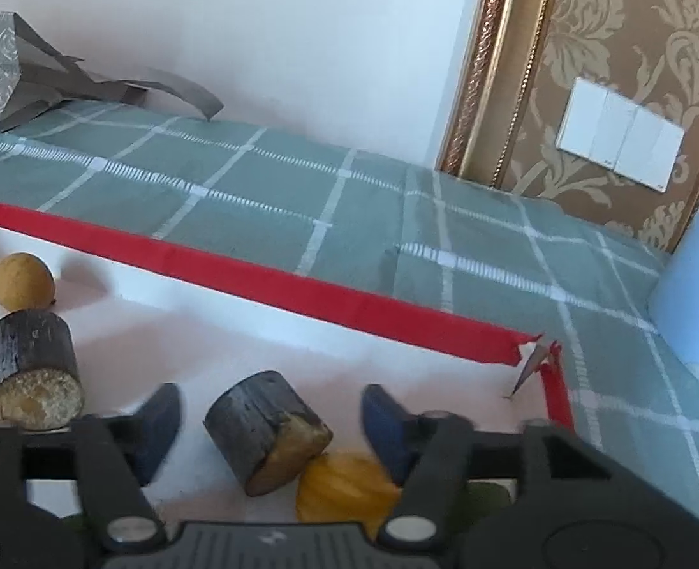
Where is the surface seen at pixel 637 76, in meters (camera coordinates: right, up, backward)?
(0.358, 0.240, -0.455)

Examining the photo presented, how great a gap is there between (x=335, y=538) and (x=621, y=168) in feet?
1.96

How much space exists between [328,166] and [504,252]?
0.17 m

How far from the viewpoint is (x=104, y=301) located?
8.20 inches

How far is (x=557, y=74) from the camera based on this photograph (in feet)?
1.54

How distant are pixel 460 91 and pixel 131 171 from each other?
0.35 meters

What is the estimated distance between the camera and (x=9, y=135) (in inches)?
13.04

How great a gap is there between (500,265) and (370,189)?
5.07 inches

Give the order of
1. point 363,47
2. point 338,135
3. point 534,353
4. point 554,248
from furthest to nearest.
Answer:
1. point 338,135
2. point 363,47
3. point 554,248
4. point 534,353

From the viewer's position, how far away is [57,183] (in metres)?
0.29

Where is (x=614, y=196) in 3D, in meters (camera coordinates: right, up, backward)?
(0.346, 0.108, -0.537)

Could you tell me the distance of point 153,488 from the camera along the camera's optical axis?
0.14 meters

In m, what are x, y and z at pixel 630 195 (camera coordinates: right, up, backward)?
(0.371, 0.110, -0.534)

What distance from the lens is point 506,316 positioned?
293 mm

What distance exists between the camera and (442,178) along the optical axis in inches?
18.83

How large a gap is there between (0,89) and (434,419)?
44.9cm

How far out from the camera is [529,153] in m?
0.53

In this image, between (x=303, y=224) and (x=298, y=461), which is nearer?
(x=298, y=461)

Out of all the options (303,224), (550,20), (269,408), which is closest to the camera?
(269,408)

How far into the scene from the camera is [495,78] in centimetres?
47.6

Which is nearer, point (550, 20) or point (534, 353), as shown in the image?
point (534, 353)

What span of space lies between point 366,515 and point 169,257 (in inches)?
5.66

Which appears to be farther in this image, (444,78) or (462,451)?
(444,78)
